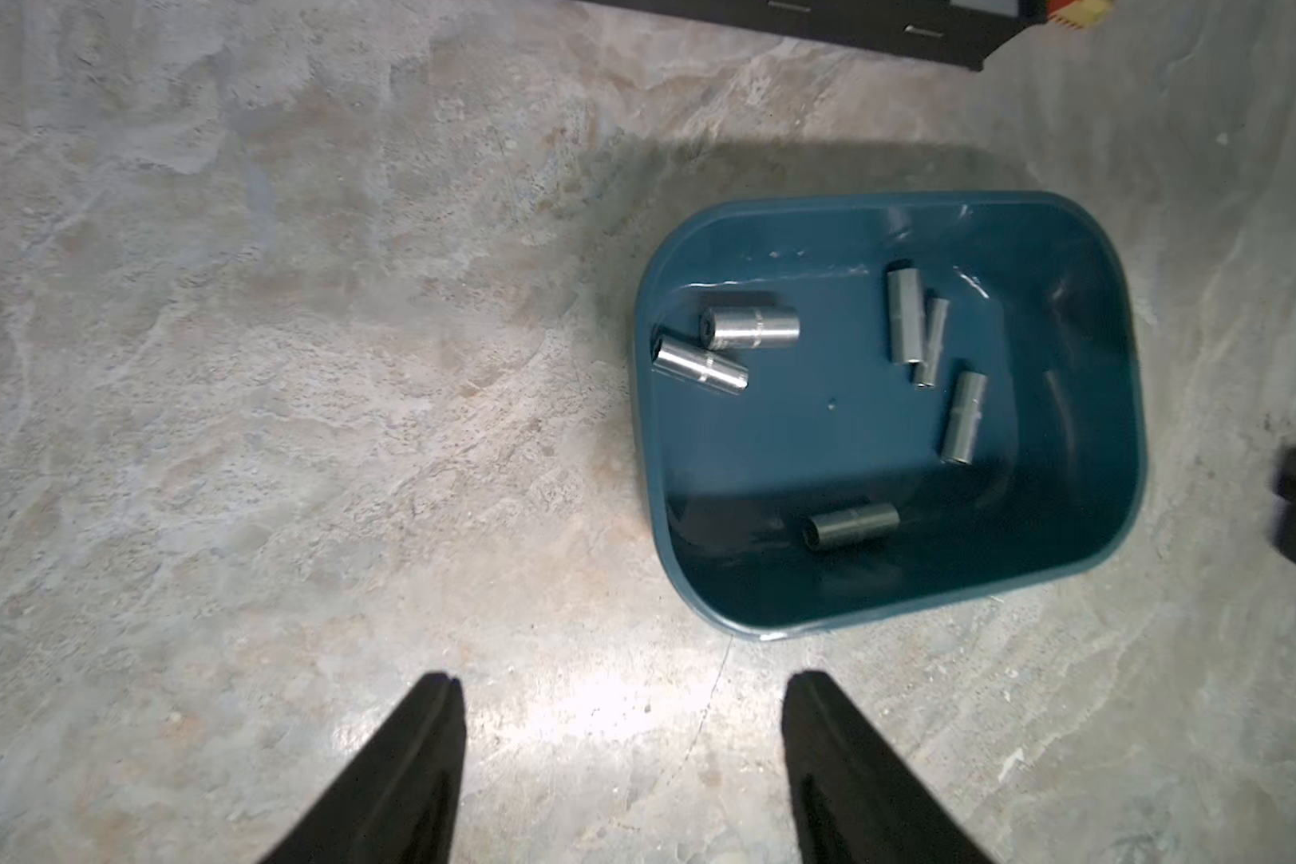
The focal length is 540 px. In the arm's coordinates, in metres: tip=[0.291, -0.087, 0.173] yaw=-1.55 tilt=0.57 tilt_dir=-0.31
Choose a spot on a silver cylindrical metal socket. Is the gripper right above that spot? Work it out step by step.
Silver cylindrical metal socket: pixel (737, 327)
Spot straight below the gripper: (554, 530)
Error right in the image ≈ 0.087 m
Error up in the image ≈ 0.091 m
Image right, in the arm's axes = (cos(yaw), sin(yaw)) = (cos(-1.55), sin(-1.55)) = (0.021, -1.000)
Image up, in the arm's axes = (-sin(yaw), cos(yaw)) = (1.000, 0.021)
Move = error right × image right + error up × image up = 0.087 × (0.021, -1.000) + 0.091 × (1.000, 0.021) = (0.093, -0.085) m
Goal = tip + move = (0.291, -0.087) + (0.093, -0.085) = (0.384, -0.172) m
Length of the move = √(0.093² + (-0.085)²) = 0.126 m
Lined up (within 0.02 m)? 0.126 ≥ 0.02, so no
